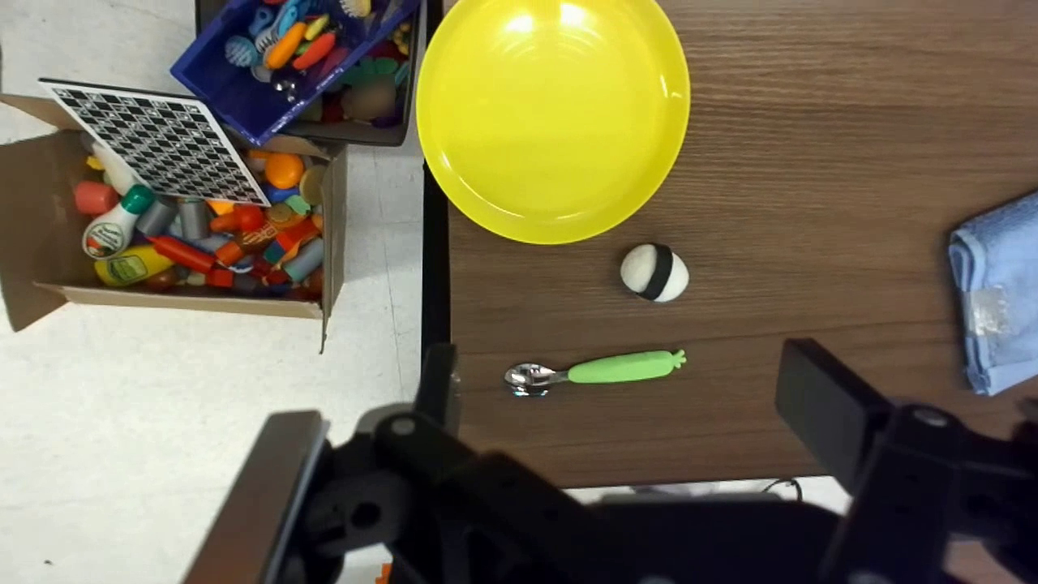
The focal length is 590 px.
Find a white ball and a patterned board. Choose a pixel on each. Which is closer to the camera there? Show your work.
White ball: at (641, 268), depth ≈ 42.3 cm
Patterned board: at (161, 143), depth ≈ 81.1 cm
Depths: 42.3 < 81.1
Closer: white ball
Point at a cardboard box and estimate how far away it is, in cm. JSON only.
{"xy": [191, 302], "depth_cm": 95.8}
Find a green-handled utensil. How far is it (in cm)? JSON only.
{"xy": [625, 367], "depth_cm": 48.3}
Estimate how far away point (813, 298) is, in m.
0.48
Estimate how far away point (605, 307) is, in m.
0.47
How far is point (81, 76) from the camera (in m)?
1.00
